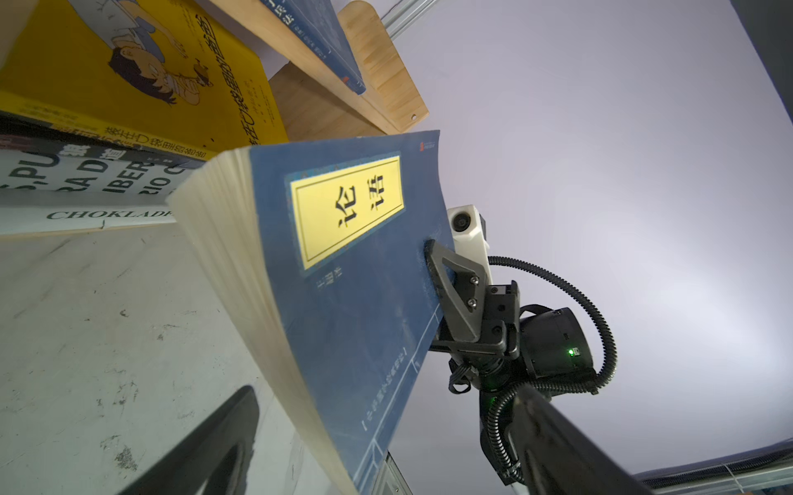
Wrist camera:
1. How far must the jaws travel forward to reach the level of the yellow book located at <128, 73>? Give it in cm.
13.7
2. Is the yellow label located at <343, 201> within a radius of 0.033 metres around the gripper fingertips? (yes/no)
no
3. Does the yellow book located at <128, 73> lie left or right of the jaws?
left
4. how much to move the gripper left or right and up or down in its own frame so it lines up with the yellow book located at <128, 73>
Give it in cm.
15.7 left, 9.9 up
